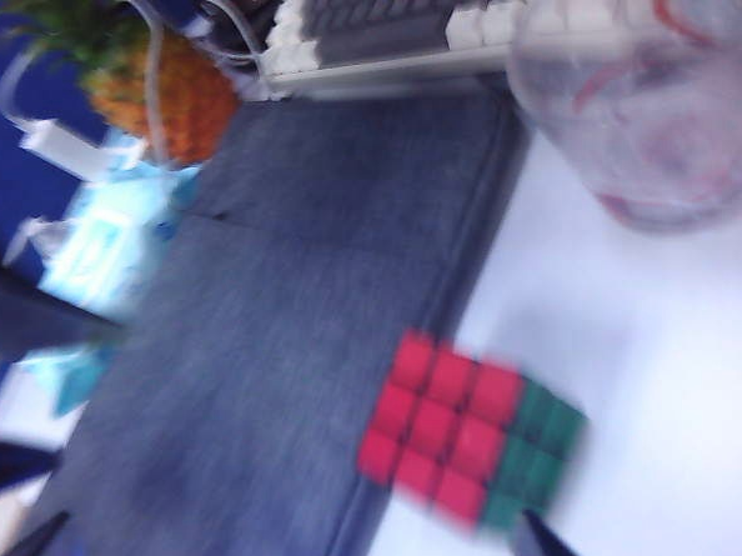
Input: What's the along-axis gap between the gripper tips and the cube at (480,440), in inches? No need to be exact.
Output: 3 inches.
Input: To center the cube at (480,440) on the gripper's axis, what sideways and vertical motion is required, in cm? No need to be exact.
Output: 5 centimetres to the right, then 6 centimetres down.
